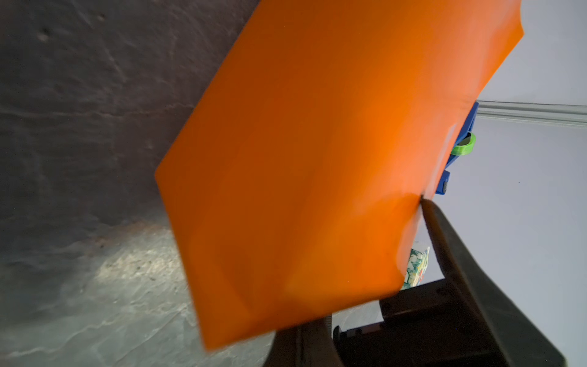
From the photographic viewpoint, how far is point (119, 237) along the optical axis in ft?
0.277

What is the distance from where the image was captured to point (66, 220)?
72mm

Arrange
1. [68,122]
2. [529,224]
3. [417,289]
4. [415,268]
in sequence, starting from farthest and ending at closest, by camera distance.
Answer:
[529,224] → [415,268] → [417,289] → [68,122]

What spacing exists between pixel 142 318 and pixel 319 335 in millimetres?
90

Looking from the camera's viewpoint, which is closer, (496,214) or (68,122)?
(68,122)

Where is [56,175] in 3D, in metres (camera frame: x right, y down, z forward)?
(-0.078, -0.001, 0.067)

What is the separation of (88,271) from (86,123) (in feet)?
0.174

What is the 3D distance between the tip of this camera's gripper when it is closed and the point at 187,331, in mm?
77

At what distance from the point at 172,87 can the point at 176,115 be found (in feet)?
0.034

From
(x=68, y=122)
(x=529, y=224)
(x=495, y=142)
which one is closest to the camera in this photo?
(x=68, y=122)

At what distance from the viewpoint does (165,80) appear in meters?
0.081

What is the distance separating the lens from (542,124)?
1.846 ft

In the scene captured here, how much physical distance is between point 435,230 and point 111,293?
0.491 feet

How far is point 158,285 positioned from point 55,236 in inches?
1.81

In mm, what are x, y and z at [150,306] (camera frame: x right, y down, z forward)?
(-72, 58, 102)

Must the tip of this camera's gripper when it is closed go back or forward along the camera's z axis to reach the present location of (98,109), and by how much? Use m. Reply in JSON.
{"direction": "back", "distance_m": 0.024}

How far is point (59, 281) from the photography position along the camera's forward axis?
0.246ft

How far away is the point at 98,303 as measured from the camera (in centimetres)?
8.6

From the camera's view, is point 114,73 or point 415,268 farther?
point 415,268

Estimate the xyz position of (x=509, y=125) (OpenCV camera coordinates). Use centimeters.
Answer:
(61.3, -15.0, 59.7)

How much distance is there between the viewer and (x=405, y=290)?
151 millimetres

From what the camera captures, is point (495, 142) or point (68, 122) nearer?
point (68, 122)

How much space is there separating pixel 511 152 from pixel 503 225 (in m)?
0.196

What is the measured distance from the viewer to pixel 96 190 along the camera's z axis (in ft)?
0.247

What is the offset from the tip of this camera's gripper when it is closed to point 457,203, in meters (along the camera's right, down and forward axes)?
(0.469, 0.011, 0.511)

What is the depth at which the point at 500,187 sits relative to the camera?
0.573 m

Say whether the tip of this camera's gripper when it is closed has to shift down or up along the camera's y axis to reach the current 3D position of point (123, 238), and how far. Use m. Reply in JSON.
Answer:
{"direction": "up", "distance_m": 0.029}
